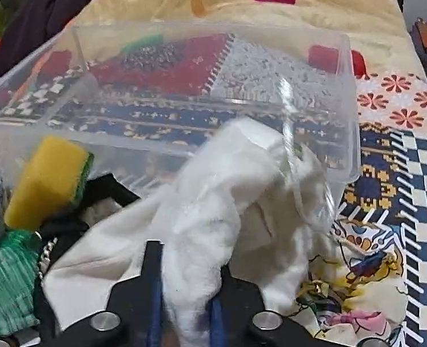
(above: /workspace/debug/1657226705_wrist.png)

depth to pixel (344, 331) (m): 0.144
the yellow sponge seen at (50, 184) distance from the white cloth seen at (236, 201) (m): 0.102
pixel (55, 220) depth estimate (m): 0.173
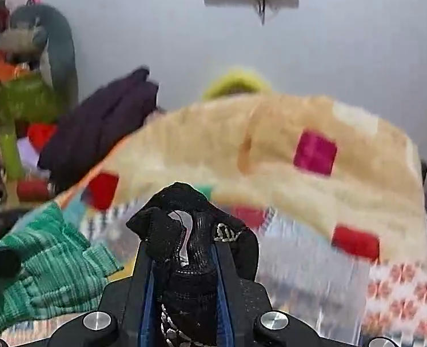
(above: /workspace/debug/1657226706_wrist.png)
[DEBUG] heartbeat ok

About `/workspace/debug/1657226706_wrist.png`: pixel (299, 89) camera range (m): 1.504
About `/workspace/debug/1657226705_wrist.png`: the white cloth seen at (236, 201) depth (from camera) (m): 0.102
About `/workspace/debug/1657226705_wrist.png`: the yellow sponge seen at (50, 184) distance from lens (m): 0.158
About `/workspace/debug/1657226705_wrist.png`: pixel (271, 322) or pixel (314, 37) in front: pixel (271, 322)
